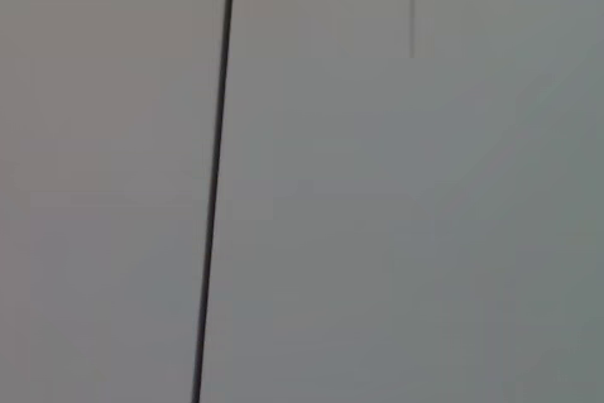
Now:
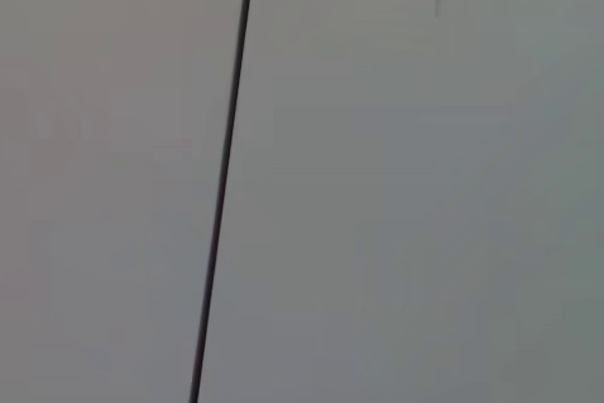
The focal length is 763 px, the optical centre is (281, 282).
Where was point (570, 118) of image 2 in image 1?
[550, 140]
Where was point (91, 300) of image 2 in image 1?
[85, 345]
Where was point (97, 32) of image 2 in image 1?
[81, 82]
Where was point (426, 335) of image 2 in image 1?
[420, 363]
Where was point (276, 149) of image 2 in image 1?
[261, 186]
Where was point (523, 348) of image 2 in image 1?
[518, 371]
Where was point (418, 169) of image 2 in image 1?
[403, 199]
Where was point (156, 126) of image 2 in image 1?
[142, 171]
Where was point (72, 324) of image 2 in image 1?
[68, 370]
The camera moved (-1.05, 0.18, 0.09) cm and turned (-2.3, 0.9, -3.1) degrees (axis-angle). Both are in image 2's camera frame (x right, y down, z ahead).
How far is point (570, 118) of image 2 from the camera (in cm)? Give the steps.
Same point in image 1: (550, 140)
Lens distortion: small
With the camera's turn undone = (550, 140) rotated by (2.3, -0.9, 3.1) degrees = (547, 123)
Shift in x = 547 − 570 = -23 px
Pixels from centre = 547 − 281 = 266 px
Depth = (focal length × move right − pixels from centre × move ahead) ÷ shift = (763 × (-1.05) − 266 × 0.09) ÷ (-23) = (-801.15 − 23.94) ÷ (-23) = -825.09 ÷ (-23) = 35.9 cm
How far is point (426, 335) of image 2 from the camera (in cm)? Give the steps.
Same point in image 1: (420, 363)
Lens distortion: small
With the camera's turn undone = (420, 363) rotated by (2.3, -0.9, 3.1) degrees = (403, 339)
Shift in x = 403 − 426 = -23 px
Pixels from centre = 403 − 281 = 122 px
Depth = (focal length × move right − pixels from centre × move ahead) ÷ shift = (763 × (-1.05) − 122 × 0.09) ÷ (-23) = (-801.15 − 10.98) ÷ (-23) = -812.13 ÷ (-23) = 35.3 cm
